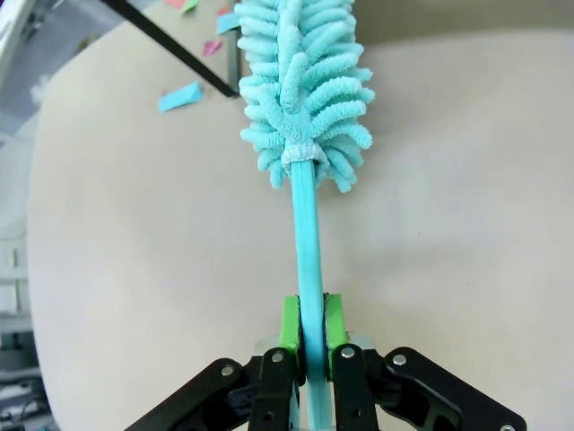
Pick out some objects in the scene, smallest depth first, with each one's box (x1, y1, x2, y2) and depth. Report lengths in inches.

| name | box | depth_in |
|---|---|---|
| black metal bar | [100, 0, 239, 97] | 8.0 |
| blue paper scrap | [159, 82, 203, 112] | 11.3 |
| blue paper scrap | [217, 13, 239, 34] | 11.3 |
| pink paper scrap | [204, 40, 222, 56] | 11.6 |

